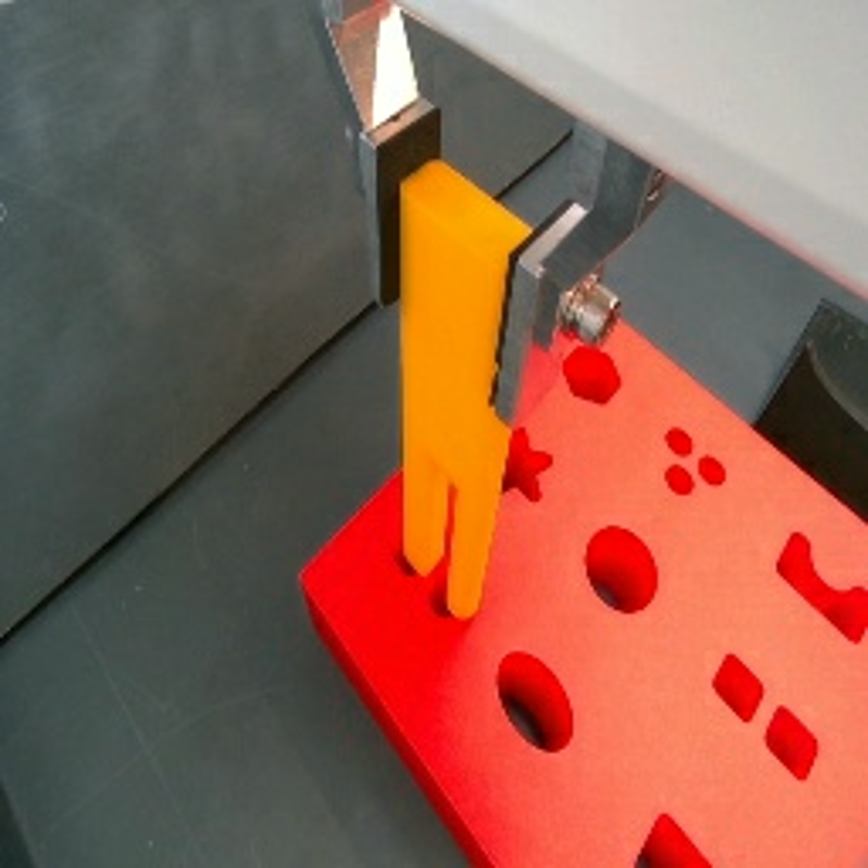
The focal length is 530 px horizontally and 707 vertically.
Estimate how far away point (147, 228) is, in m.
0.315
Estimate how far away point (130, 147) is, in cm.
30.8
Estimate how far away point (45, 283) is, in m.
0.287
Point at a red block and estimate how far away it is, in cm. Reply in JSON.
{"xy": [584, 717], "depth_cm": 22.9}
